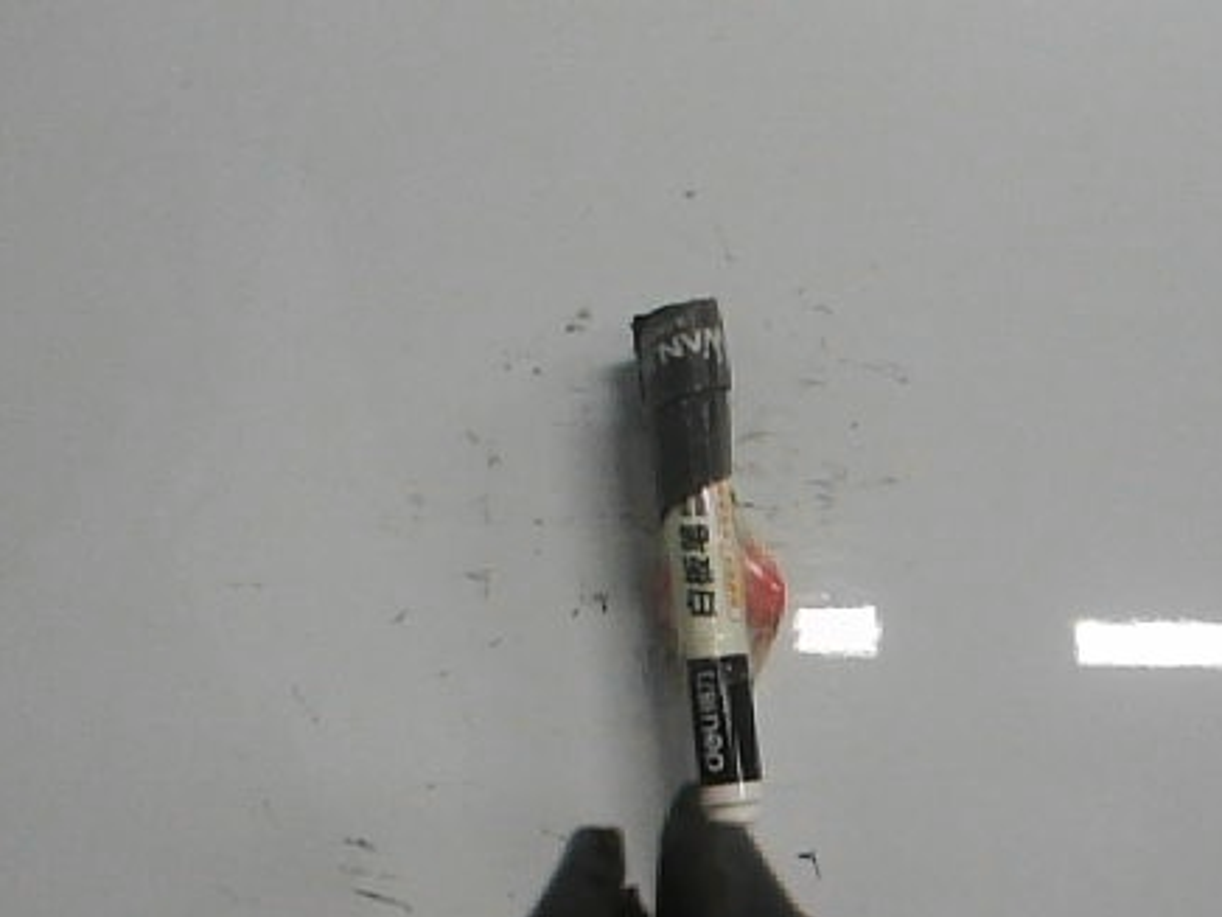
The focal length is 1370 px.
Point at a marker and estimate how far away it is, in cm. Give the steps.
Location: (679, 343)
Opposite edges: (671, 568), (740, 559)
Apparent size = √((740 − 671)² + (568 − 559)²) = 70 px
Real size ≈ 1.6 cm
Distance from the camera = focal length × real size / apparent size = 1370 × 1.6 / 70 = 31.3 cm
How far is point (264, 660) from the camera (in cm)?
33.0
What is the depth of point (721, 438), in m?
0.308
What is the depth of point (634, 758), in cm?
32.7
